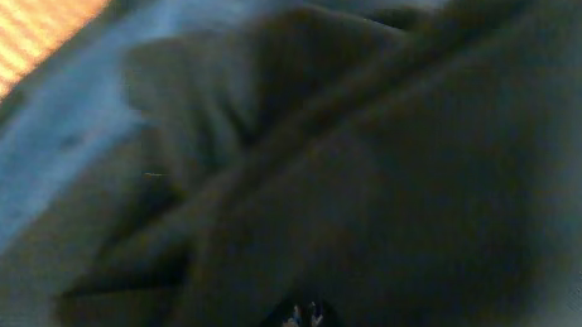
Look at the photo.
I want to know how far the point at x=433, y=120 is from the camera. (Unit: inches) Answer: 7.1 inches.
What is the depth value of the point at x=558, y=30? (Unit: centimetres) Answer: 19.5 centimetres.
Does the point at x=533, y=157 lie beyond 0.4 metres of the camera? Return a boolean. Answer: False
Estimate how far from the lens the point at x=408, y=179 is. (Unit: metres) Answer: 0.174 metres.
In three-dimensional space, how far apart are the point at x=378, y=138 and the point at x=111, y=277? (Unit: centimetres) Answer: 12.6 centimetres.
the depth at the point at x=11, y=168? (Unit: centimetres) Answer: 19.4 centimetres.
